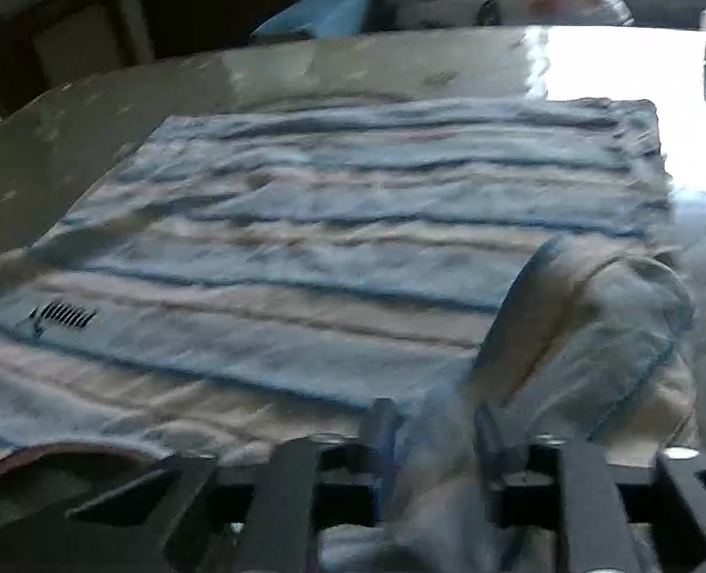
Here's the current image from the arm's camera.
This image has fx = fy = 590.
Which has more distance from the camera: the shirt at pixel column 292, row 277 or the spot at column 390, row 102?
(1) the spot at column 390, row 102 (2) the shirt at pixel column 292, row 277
(1) the spot at column 390, row 102
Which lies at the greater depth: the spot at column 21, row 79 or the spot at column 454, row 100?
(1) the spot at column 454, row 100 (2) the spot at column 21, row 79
(2) the spot at column 21, row 79
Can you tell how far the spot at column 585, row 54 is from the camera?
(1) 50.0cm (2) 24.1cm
(1) 50.0cm
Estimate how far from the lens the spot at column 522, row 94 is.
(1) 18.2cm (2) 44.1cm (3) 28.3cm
(2) 44.1cm
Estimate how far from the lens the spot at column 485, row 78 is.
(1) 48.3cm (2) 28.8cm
(1) 48.3cm
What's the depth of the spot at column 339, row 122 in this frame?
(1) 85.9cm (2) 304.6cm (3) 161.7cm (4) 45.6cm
(4) 45.6cm
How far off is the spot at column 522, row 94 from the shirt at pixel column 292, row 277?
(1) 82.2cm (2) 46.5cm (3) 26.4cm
(3) 26.4cm
